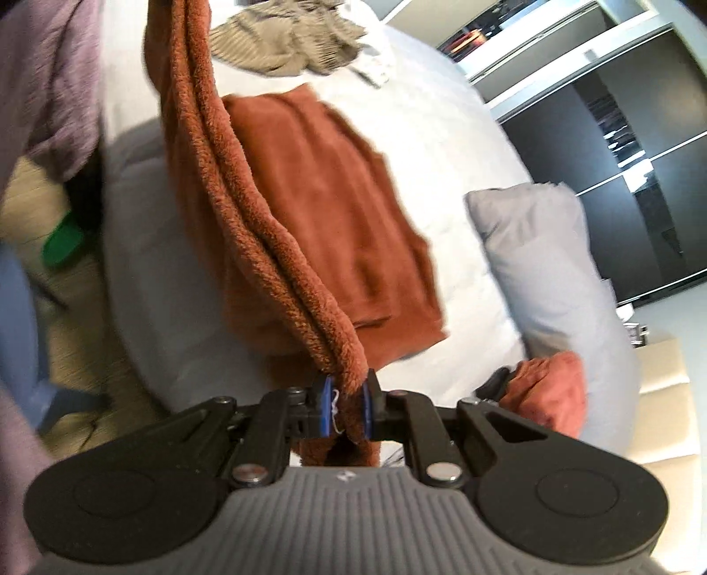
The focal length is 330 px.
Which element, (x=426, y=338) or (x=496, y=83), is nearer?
(x=426, y=338)

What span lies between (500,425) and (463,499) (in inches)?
1.39

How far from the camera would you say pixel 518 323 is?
2.403 ft

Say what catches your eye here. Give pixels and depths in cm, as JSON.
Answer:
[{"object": "bed", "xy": [441, 147], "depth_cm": 79.0}, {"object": "fleece garment", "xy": [336, 212], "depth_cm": 42.4}]

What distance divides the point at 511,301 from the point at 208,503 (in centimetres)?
79.6

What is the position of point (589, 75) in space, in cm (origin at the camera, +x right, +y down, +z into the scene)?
(168.2, -155.6, 144.8)

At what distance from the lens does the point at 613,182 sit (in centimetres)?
162.8

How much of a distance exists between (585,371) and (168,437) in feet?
2.772

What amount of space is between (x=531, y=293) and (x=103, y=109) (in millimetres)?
881

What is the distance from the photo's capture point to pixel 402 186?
61.0 cm

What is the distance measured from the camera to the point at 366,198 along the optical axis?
0.469 m

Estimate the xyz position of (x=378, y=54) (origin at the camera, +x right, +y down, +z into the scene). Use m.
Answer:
(0.077, -0.623, 0.680)

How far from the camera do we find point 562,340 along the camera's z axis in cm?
65.9

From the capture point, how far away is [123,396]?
612 mm

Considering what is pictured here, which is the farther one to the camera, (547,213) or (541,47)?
(541,47)

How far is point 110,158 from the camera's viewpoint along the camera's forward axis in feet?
0.976

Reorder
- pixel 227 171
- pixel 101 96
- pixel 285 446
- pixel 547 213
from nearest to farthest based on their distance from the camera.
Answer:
pixel 285 446 < pixel 227 171 < pixel 101 96 < pixel 547 213

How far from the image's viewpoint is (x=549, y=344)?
2.231ft
